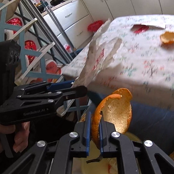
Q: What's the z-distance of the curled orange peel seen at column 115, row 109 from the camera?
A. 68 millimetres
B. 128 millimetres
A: B
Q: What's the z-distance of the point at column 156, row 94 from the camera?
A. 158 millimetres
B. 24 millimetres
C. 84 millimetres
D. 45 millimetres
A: A
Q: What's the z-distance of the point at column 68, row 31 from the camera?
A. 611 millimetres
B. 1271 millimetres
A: B
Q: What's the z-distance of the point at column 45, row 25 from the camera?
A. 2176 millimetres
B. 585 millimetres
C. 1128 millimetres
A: B
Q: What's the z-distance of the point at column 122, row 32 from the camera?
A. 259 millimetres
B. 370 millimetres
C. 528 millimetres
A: B
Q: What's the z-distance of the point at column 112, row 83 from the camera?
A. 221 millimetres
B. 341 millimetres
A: A
